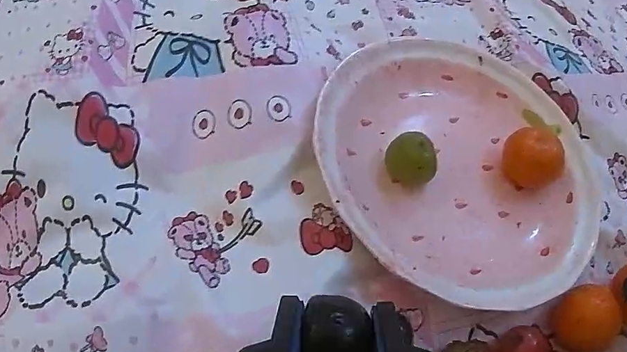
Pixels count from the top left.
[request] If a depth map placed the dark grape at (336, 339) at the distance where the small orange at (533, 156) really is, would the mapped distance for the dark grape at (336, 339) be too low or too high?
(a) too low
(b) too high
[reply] (b) too high
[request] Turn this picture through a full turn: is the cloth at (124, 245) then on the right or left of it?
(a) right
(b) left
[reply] (b) left
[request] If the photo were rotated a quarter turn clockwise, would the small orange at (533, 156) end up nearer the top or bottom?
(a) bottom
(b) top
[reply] (a) bottom
